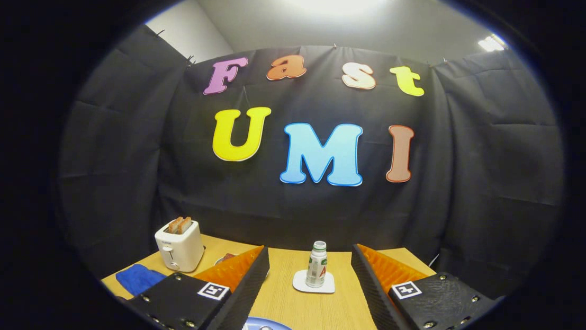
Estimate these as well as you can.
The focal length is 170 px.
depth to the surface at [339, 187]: 0.722 m
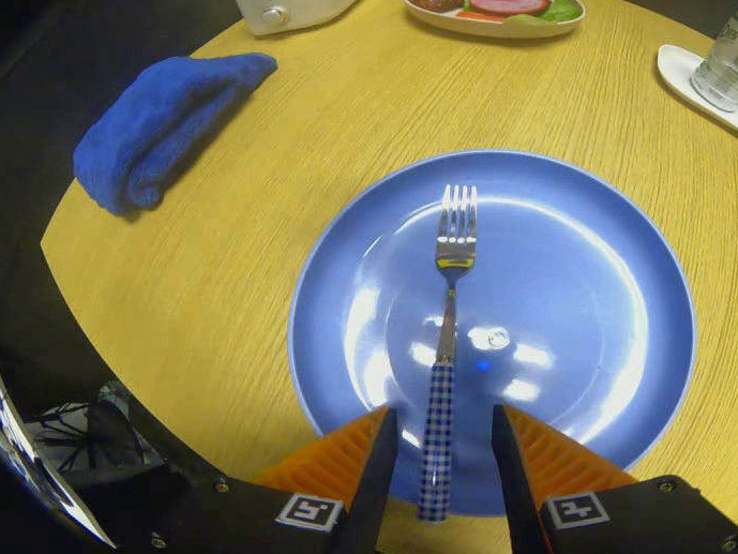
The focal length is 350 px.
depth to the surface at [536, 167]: 0.165 m
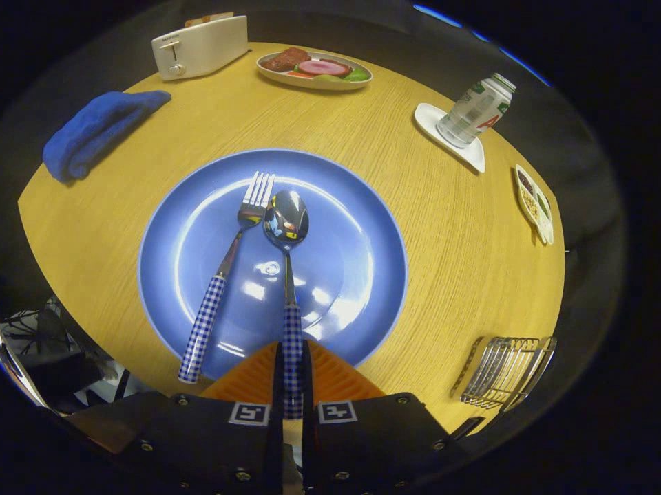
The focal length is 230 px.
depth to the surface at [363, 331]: 0.159 m
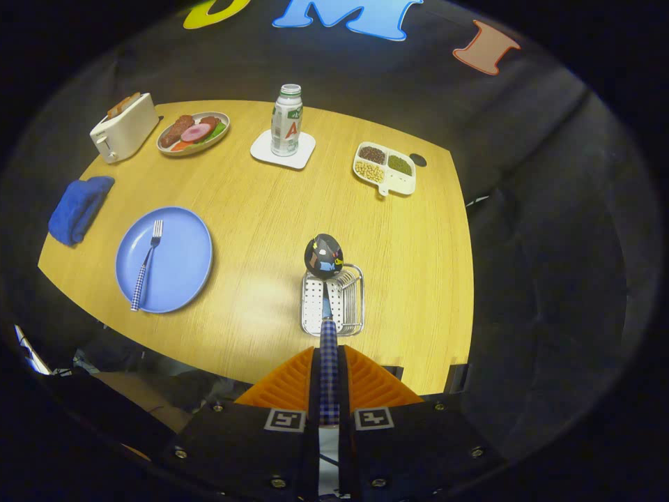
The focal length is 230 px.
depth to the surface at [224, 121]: 0.473 m
